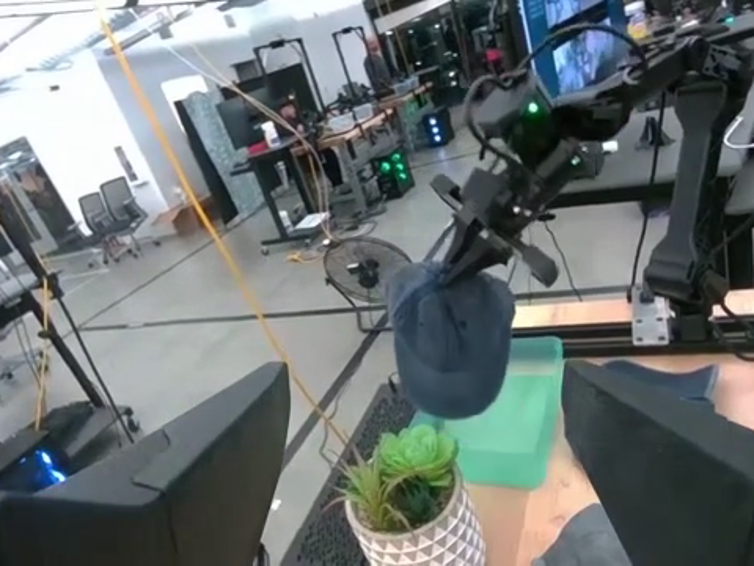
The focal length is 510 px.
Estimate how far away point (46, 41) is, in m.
5.442
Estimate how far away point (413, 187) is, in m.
5.452
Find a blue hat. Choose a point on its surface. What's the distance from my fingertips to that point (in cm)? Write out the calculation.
Where the fingertips would meet: pixel (420, 377), depth: about 11.0 cm
Blue hat: pixel (451, 321), depth: about 58.4 cm
Ahead = object depth - fingertip depth = 58.4 - 11.0 = 47.4 cm
Right of the fingertips: about 7.9 cm
Down from the fingertips: about 1.9 cm
Total distance = sqrt(ahead^2 + right^2 + down^2) = sqrt(47.4^2 + 7.9^2 + 1.9^2) = 48.1 cm
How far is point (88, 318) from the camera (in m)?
5.073
